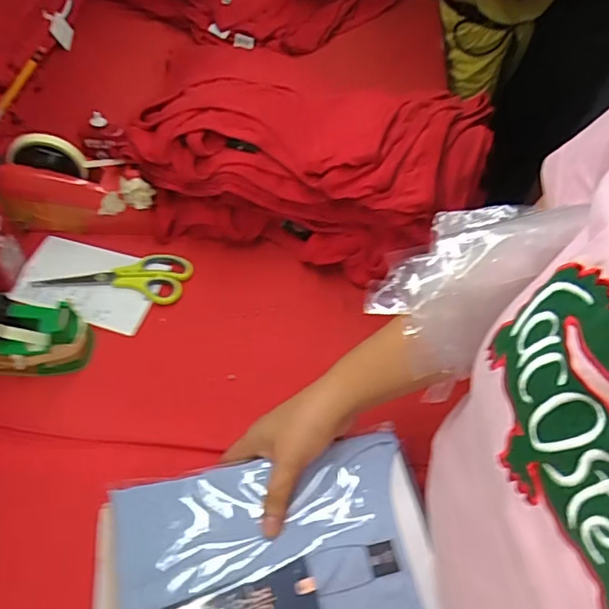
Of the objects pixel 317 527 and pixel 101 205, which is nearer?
pixel 317 527

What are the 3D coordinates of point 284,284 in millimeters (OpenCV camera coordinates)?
(-26, -25, 689)

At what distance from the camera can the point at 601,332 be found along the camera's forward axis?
220 mm

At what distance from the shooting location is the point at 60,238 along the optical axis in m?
0.707

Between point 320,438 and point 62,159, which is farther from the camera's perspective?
point 62,159

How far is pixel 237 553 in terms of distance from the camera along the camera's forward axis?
44.6 centimetres

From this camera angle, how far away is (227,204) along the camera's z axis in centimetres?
68.5

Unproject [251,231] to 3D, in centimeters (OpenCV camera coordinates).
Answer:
(-6.9, -9.5, 71.0)

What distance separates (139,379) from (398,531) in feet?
1.071

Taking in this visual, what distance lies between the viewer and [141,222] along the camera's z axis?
0.705 meters

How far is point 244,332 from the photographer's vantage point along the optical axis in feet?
2.156

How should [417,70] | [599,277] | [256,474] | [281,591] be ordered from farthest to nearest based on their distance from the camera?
[417,70] > [256,474] > [281,591] > [599,277]

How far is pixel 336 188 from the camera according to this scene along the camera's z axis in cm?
64.0

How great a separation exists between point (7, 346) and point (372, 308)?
408mm

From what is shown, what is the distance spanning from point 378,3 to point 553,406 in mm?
1071

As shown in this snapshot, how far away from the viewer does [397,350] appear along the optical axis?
0.463 metres

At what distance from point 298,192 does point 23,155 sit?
13.02 inches

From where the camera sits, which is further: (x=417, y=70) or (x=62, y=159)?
(x=417, y=70)

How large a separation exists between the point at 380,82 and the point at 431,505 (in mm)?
971

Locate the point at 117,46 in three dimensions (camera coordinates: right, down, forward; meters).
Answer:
(-0.308, -0.426, 0.896)

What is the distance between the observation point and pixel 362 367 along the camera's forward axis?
0.466m

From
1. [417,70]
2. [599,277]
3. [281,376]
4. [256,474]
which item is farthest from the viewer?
[417,70]

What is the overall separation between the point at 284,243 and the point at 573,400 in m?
0.503
